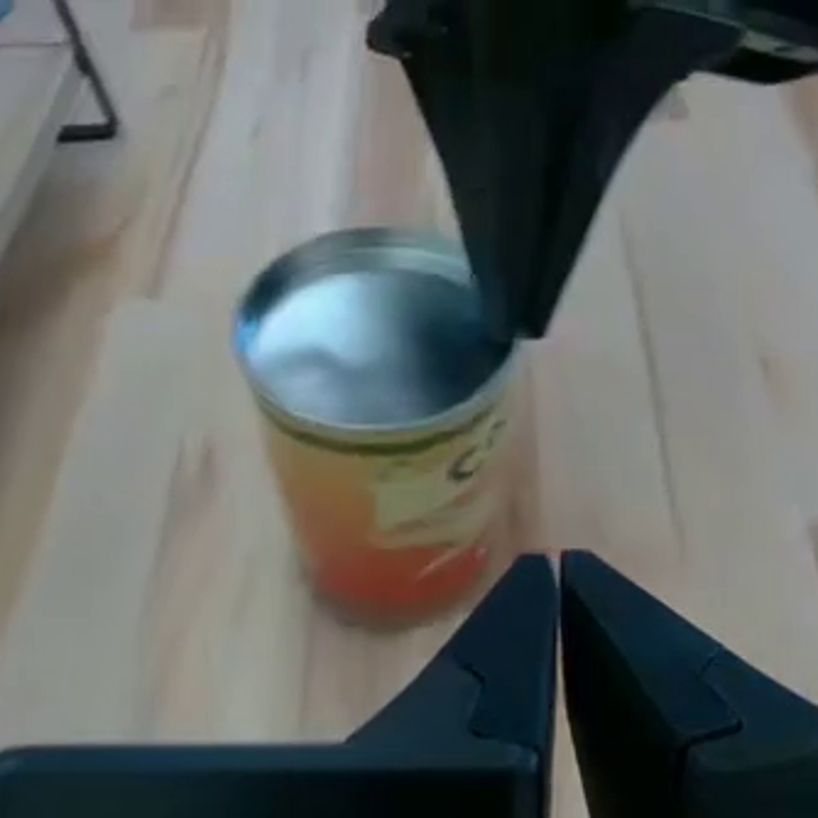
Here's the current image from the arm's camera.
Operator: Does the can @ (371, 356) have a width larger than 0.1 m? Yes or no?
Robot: no
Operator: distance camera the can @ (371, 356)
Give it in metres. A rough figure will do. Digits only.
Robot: 0.18
